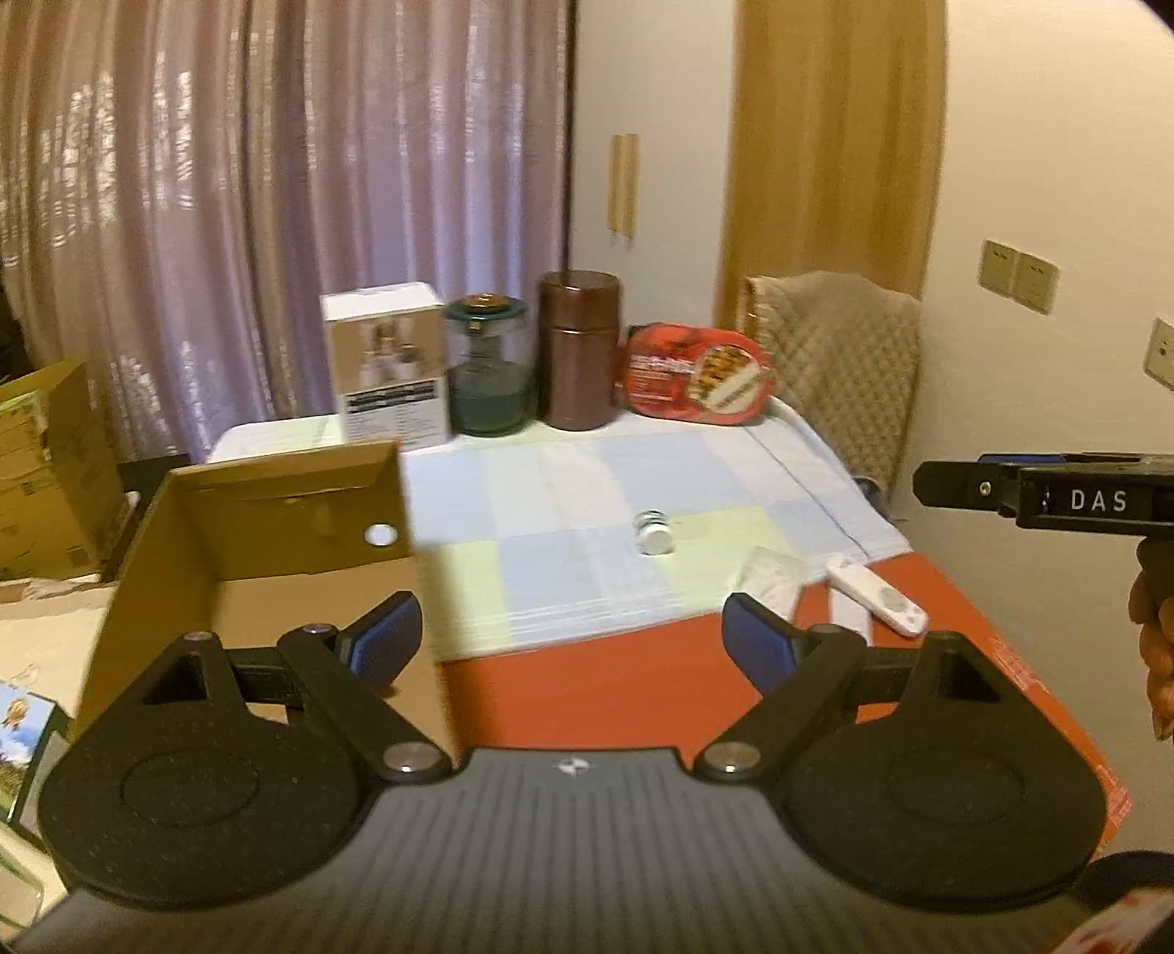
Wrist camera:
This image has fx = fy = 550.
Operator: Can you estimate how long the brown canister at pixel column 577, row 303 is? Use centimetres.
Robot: It's 20.8 cm long.
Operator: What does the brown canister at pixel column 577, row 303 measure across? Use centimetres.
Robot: It measures about 9.9 cm.
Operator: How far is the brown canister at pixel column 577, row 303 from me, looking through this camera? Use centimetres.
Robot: Estimated at 65.0 cm.
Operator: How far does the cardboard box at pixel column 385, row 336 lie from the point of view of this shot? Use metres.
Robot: Roughly 0.576 m.
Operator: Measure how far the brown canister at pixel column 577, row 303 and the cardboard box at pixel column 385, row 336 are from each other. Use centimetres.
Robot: Approximately 23.3 cm.
